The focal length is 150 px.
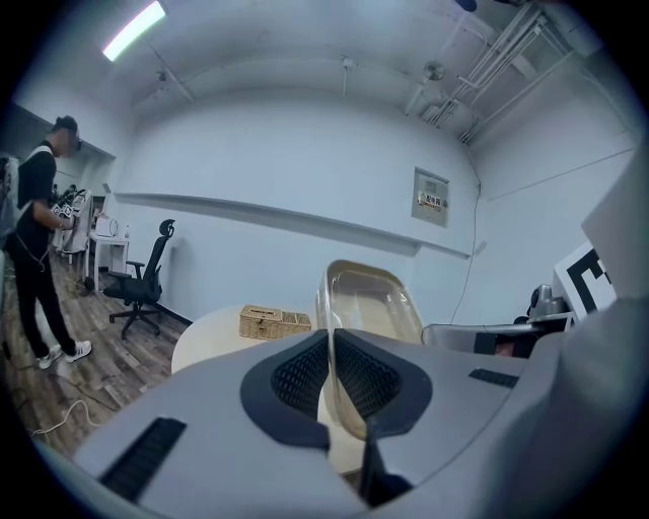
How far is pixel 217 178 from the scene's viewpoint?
4.051 feet

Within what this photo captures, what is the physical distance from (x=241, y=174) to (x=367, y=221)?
4.150 feet

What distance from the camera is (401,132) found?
52.42 inches

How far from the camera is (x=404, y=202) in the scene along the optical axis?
4.378 feet

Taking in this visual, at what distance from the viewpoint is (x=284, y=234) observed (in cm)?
142.0

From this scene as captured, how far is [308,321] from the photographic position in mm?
670

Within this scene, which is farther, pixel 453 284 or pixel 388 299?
pixel 453 284

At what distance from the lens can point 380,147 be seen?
1.320 m

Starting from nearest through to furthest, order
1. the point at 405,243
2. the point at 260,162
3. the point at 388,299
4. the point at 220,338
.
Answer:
the point at 388,299, the point at 220,338, the point at 260,162, the point at 405,243

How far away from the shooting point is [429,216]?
1.359 meters

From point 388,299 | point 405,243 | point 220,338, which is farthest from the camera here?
point 405,243

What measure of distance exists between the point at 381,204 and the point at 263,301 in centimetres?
145.8

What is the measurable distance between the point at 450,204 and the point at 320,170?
144.2 cm

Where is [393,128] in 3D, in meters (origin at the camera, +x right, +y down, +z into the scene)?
(0.754, -1.454, 1.326)

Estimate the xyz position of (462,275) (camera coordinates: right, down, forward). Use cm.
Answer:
(155.2, 19.9, 139.8)

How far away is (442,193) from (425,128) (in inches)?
35.15

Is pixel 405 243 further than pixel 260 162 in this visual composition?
Yes

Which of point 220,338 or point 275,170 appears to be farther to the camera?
point 275,170

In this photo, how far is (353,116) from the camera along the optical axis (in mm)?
1300

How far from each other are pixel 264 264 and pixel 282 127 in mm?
1423

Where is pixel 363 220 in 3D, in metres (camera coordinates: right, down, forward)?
(0.327, -0.330, 1.309)

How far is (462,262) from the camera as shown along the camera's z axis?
140.3cm

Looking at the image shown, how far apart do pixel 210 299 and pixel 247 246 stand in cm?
72.1
